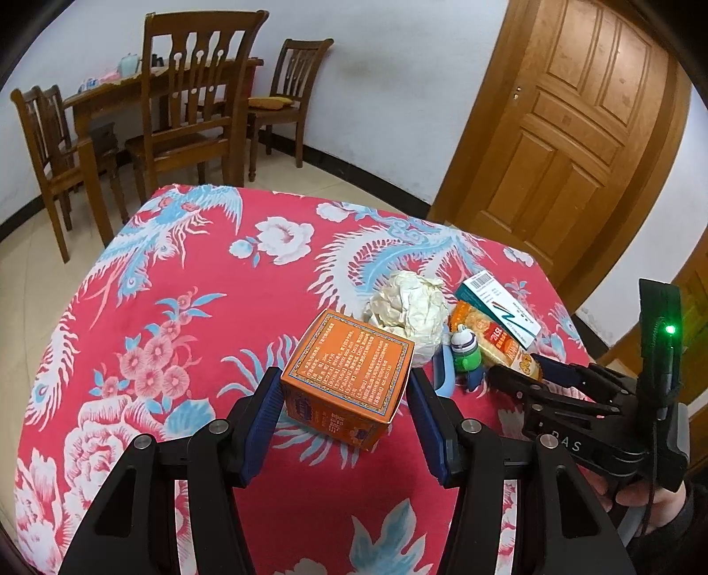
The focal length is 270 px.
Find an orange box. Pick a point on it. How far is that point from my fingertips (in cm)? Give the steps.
Where the fingertips would meet: at (347, 373), depth ≈ 13.1 cm
Orange box: at (345, 376), depth ≈ 11.0 cm
Forward = object depth − fingertip depth = 11.0 − 13.1 = -2.1 cm
Right of the fingertips ≈ -0.1 cm
Down from the fingertips ≈ -0.5 cm
Straight-line distance = √(forward² + right² + down²) = √((-2.1)² + (-0.1)² + (-0.5)²) = 2.2 cm
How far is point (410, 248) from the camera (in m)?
0.291
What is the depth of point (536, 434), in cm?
11.5
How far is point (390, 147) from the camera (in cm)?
133.9
